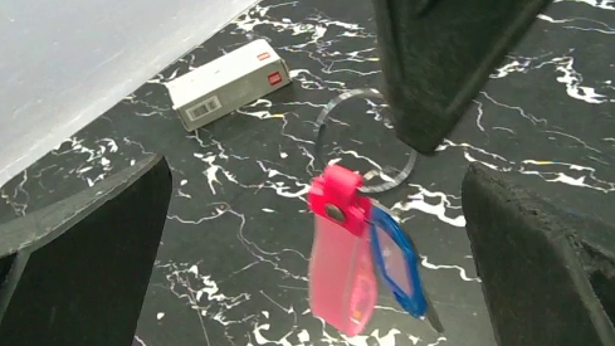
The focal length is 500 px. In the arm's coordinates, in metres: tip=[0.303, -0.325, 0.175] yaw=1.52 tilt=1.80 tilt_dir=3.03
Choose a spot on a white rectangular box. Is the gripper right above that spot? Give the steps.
White rectangular box: pixel (237, 78)
Going straight down, the gripper lands at: (315, 181)
Offset right in the image: about -0.115 m
Offset up in the image: about 0.293 m
Image right, in the arm's axes = (cos(yaw), sin(yaw)) = (cos(1.52), sin(1.52)) = (0.051, 0.999)
Image up, in the arm's axes = (-sin(yaw), cos(yaw)) = (-0.999, 0.051)
Move = offset right * image right + offset up * image up = -0.115 * (0.051, 0.999) + 0.293 * (-0.999, 0.051) = (-0.299, -0.100) m
Goal = tip + move = (0.303, -0.325) + (-0.299, -0.100) = (0.004, -0.425) m
Length of the move = sqrt((-0.299)^2 + (-0.100)^2) = 0.315 m
Lined up (within 0.02 m)? 0.315 >= 0.02, so no
